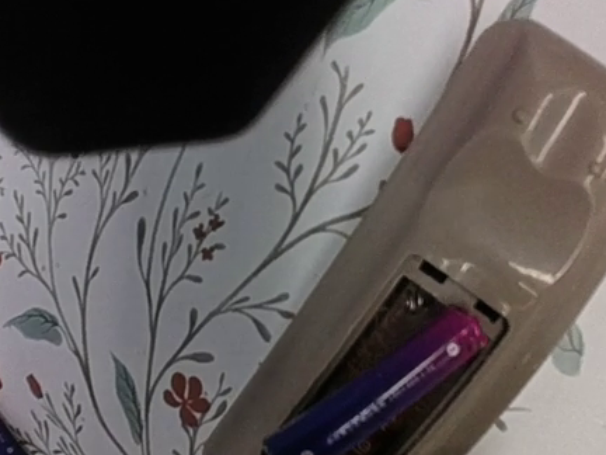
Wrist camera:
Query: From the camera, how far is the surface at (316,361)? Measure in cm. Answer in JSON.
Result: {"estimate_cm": 9.5}
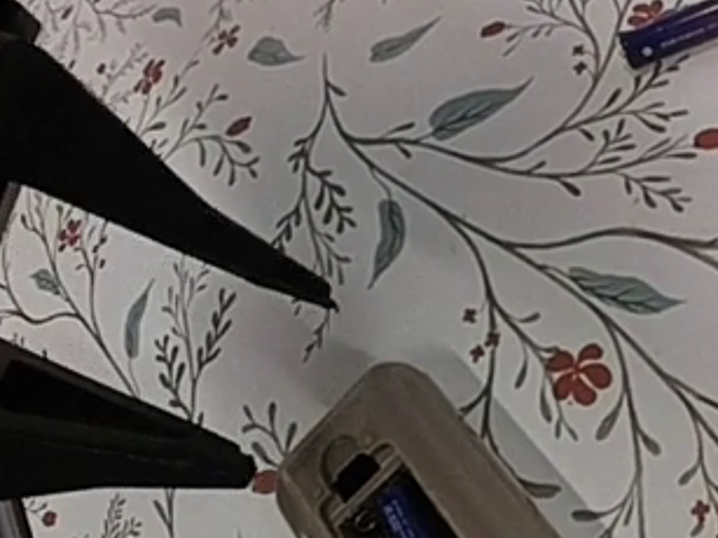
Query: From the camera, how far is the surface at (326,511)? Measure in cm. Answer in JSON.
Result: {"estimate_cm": 17.3}
